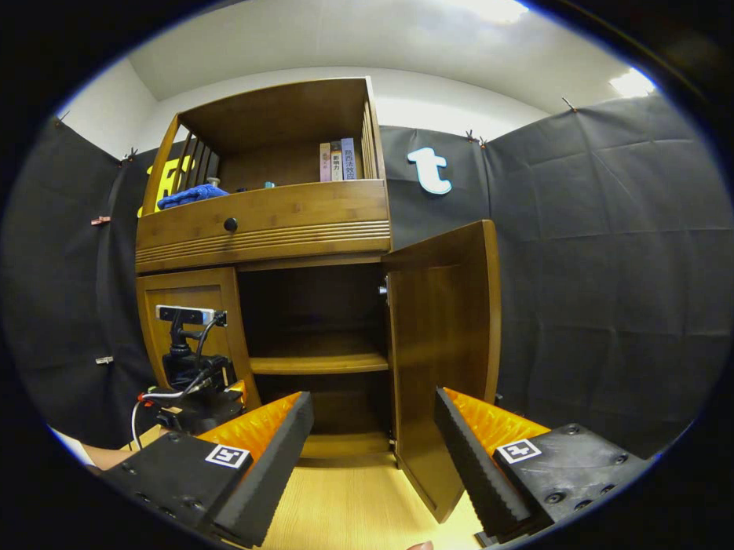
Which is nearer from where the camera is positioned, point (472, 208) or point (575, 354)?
point (575, 354)

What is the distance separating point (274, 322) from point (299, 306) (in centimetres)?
10.8

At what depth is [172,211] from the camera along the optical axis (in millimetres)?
403

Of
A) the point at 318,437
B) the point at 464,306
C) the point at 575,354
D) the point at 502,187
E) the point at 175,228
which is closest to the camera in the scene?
the point at 464,306

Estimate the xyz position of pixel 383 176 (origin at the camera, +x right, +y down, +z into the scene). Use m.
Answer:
(0.031, -0.215, 0.446)

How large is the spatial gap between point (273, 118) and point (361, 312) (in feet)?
2.576

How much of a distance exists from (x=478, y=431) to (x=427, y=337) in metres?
0.199

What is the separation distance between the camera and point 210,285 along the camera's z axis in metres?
0.406

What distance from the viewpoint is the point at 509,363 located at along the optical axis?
96.1cm

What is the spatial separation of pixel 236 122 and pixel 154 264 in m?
0.553

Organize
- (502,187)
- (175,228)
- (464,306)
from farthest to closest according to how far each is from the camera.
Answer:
(502,187), (175,228), (464,306)

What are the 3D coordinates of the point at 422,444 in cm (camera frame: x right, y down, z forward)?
(8.6, 29.5, 29.6)

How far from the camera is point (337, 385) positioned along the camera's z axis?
0.797m

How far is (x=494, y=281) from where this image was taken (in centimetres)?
16.2

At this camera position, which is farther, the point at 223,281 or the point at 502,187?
the point at 502,187

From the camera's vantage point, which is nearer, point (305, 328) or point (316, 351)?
point (316, 351)

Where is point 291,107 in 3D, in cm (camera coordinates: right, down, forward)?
(-22.3, -56.3, 56.4)

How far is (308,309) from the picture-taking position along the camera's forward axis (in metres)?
0.810

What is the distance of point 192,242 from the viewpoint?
15.92 inches

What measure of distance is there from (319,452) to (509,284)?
1031mm

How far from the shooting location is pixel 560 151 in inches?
26.81

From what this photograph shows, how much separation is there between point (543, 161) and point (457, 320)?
1.069 metres

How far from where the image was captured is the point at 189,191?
1.455 ft
